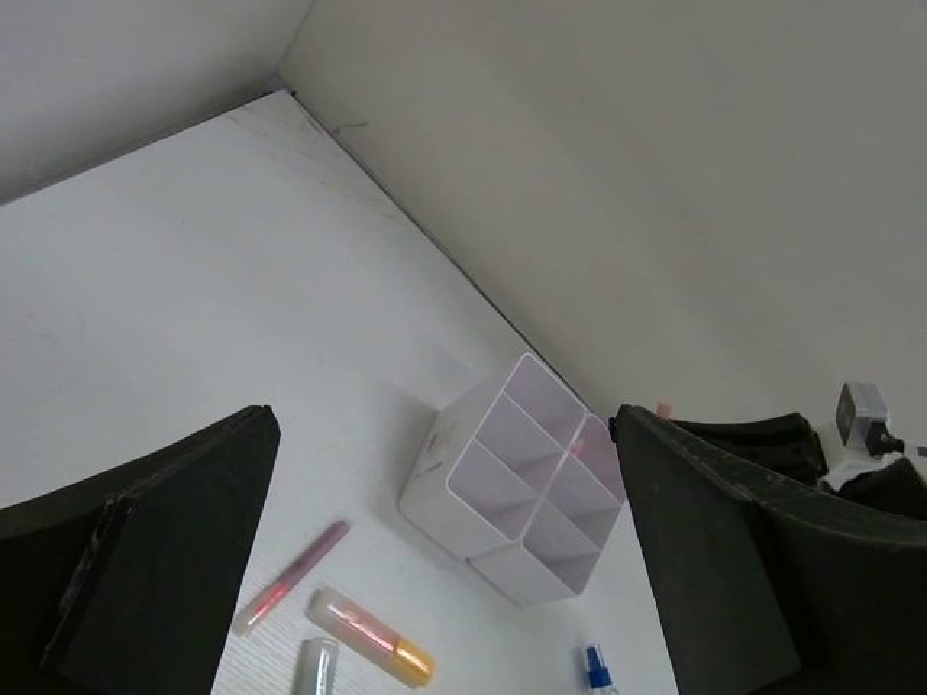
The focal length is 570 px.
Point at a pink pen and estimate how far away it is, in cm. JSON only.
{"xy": [255, 611], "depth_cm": 39.3}
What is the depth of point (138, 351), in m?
0.424
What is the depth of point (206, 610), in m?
0.111
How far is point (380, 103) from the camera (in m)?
0.723
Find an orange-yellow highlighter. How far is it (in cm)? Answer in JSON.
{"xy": [333, 611], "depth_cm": 42.6}
